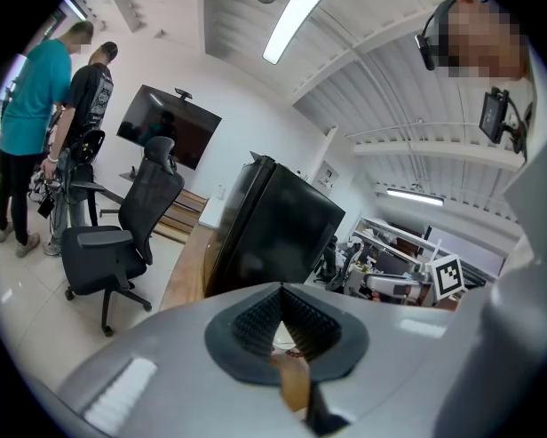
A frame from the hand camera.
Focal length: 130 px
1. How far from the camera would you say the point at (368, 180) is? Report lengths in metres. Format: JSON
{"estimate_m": 2.8}
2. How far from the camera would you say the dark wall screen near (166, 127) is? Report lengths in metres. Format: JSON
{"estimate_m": 1.1}
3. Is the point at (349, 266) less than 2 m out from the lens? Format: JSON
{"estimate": true}
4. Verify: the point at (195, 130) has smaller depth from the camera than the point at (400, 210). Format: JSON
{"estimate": true}
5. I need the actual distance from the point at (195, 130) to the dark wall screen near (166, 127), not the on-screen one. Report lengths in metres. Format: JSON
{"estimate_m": 0.4}
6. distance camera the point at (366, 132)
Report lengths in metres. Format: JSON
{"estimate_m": 1.7}
